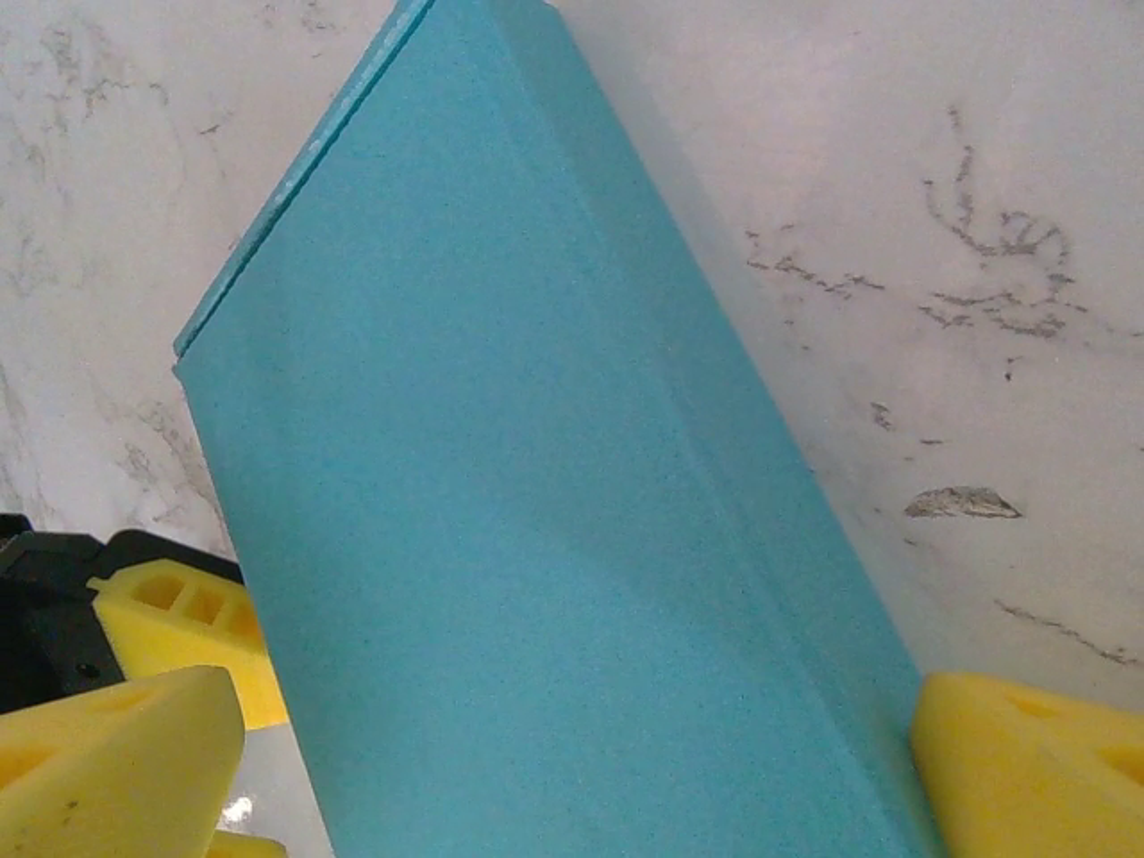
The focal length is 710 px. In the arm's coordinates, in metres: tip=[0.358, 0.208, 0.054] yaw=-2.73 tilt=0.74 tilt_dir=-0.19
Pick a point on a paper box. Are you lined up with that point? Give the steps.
Paper box: at (537, 537)
Where the gripper would land if lowered straight down: (621, 681)
Offset right in the image ~ -0.016 m
Offset up in the image ~ 0.020 m
Image right, in the arm's axes = (cos(yaw), sin(yaw)) = (cos(-2.73), sin(-2.73)) = (-0.916, -0.400)
Image up, in the arm's axes = (-sin(yaw), cos(yaw)) = (0.400, -0.916)
Move = offset right * image right + offset up * image up = -0.016 * (-0.916, -0.400) + 0.020 * (0.400, -0.916) = (0.023, -0.012) m
Target = tip + move = (0.358, 0.208) + (0.023, -0.012) = (0.381, 0.196) m
Distance to move = sqrt(0.023**2 + (-0.012)**2) = 0.026 m
Lined up (within 0.02 m)? 0.026 >= 0.02, so no
